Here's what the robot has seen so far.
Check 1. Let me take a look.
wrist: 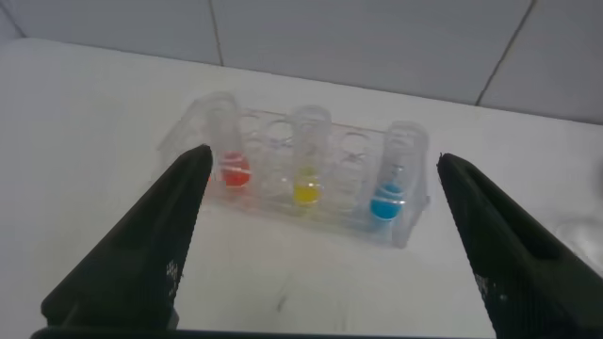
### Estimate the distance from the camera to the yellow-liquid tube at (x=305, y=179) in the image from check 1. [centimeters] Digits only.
28.7

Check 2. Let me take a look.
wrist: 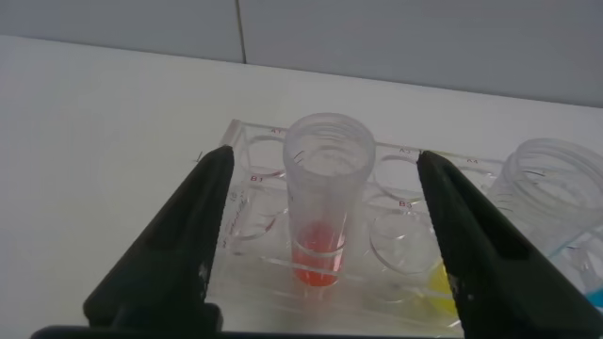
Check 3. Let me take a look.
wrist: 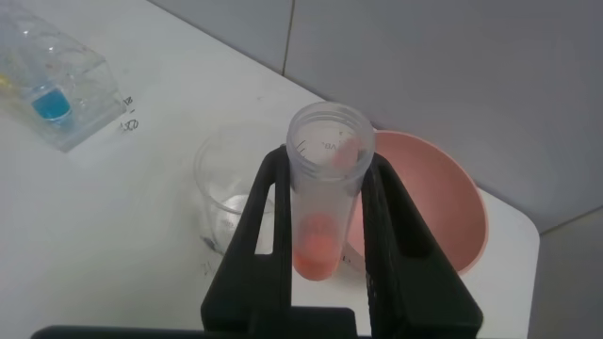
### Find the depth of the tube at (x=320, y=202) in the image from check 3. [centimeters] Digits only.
11.9

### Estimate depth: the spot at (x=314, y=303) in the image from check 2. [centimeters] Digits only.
18.4

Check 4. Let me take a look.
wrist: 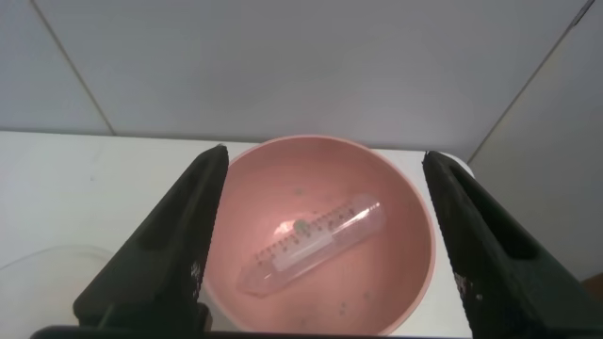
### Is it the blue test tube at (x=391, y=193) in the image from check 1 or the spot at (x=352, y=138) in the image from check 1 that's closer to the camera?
blue test tube at (x=391, y=193) in the image from check 1

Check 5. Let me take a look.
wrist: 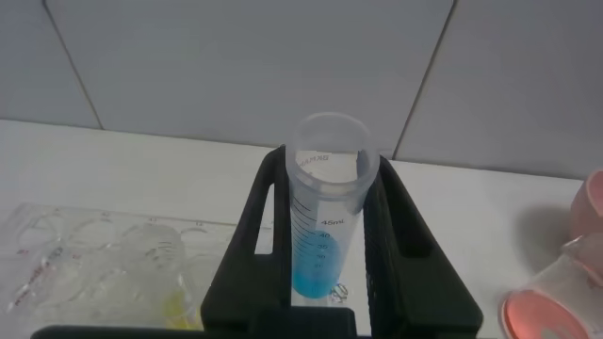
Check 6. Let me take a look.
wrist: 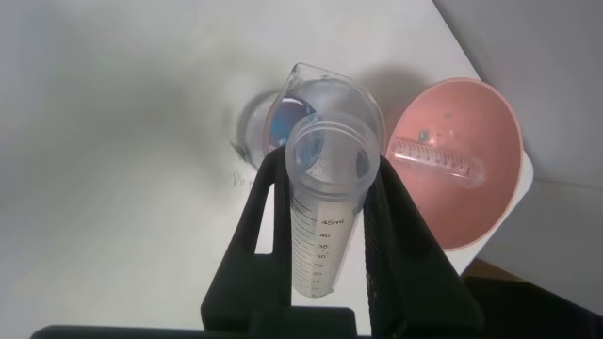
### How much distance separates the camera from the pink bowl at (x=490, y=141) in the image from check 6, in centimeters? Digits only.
30.0

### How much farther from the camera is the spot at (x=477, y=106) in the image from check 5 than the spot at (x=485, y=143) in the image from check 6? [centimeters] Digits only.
5.1

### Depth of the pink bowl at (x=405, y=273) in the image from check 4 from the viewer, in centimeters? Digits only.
19.9

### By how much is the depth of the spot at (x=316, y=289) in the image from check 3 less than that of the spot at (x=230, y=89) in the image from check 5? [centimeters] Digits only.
7.5

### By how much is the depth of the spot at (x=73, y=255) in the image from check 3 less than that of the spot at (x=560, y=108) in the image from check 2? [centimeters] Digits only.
4.4

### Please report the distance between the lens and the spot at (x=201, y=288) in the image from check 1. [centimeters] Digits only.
26.6

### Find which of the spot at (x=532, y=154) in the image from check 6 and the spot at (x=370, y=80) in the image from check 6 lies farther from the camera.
spot at (x=532, y=154) in the image from check 6

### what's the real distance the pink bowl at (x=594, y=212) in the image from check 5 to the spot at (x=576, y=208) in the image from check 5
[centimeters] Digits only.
2.9

